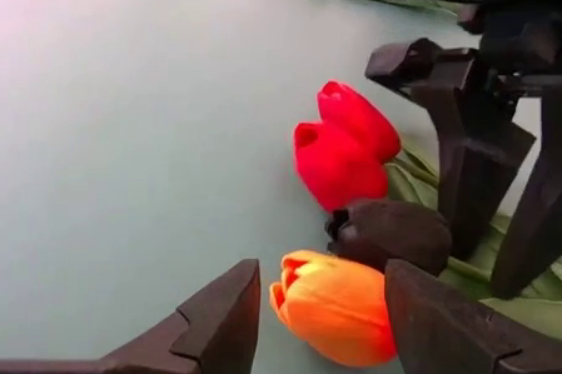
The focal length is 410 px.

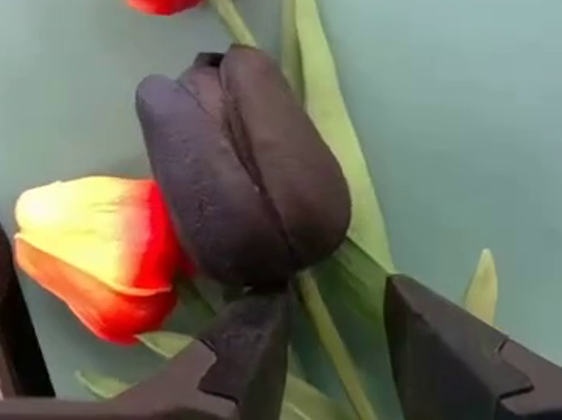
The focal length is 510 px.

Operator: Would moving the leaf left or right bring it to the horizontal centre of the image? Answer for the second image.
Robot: Left
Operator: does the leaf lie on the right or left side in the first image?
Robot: Right
